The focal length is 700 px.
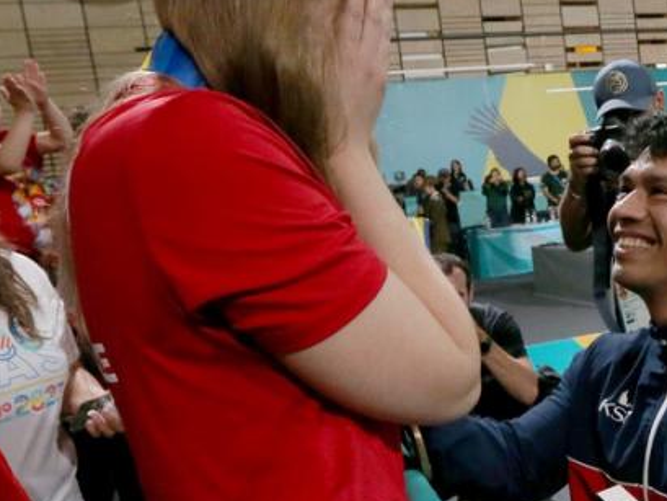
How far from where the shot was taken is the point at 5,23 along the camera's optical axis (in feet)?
41.6

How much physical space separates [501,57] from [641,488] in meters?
14.2

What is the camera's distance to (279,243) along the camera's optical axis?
0.53 metres

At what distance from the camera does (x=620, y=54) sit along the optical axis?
1521cm

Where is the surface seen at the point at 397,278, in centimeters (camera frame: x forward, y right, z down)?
(58, 5, 2)

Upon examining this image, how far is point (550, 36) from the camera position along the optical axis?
47.8 feet

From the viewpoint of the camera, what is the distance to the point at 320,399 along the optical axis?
2.00ft

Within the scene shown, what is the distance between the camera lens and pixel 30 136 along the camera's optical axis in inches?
107

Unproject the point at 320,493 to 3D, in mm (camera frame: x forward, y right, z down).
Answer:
(607, -9, 206)

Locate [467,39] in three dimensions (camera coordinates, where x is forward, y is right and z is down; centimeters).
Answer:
(1420, 279, -437)

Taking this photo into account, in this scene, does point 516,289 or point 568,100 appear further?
point 568,100

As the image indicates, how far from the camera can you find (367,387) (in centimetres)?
56

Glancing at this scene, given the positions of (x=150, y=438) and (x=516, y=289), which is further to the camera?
(x=516, y=289)

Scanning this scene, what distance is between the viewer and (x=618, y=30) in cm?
1490

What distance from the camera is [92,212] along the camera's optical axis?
1.96 feet

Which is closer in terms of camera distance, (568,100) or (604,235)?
(604,235)

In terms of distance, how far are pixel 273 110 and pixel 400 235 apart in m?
0.16

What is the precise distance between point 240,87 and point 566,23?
51.7 feet

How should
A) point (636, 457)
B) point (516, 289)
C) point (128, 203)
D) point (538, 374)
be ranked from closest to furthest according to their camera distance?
point (128, 203) → point (636, 457) → point (538, 374) → point (516, 289)

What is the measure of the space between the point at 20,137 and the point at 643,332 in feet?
7.16

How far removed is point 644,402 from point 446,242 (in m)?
8.32

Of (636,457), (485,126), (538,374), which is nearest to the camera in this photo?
(636,457)

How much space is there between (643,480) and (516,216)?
1016 cm
